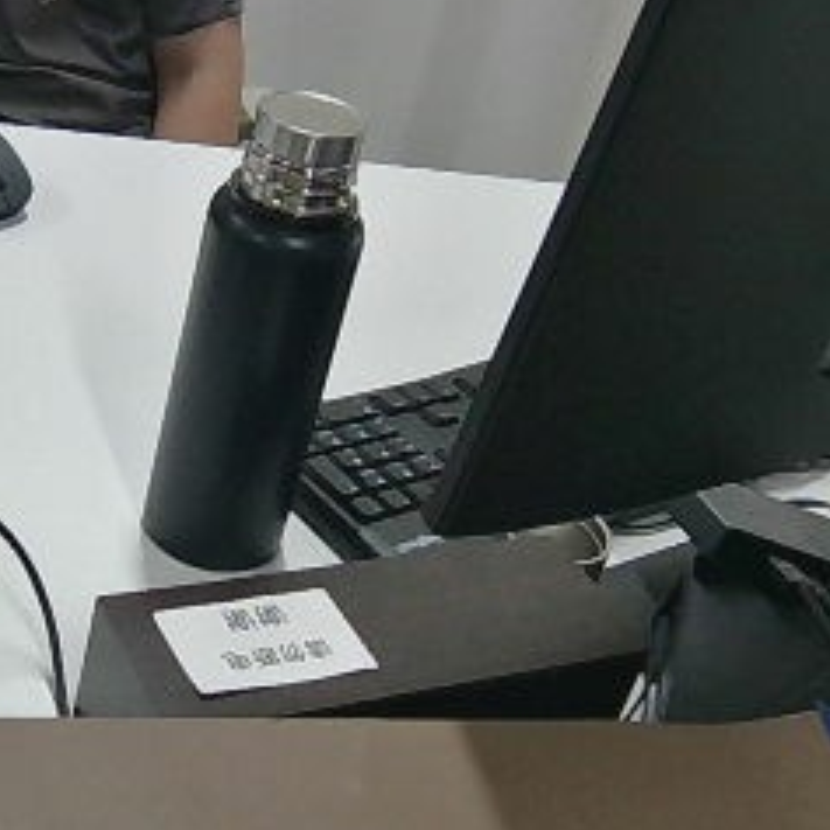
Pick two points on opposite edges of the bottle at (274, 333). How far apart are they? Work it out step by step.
Real size ≈ 6.5 cm
Opposite edges: (188, 314), (331, 347)
Size in the image = sqrt((331 - 188)^2 + (347 - 314)^2) = 147 px
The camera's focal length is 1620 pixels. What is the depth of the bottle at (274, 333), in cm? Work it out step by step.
Depth = focal length * real size / size in the image = 1620 * 6.5 / 147 = 71.6 cm
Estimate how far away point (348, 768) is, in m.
0.544
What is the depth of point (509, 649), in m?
0.670
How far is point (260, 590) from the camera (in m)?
0.670
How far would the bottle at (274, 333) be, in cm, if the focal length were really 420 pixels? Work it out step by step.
Depth = focal length * real size / size in the image = 420 * 6.5 / 147 = 18.6 cm
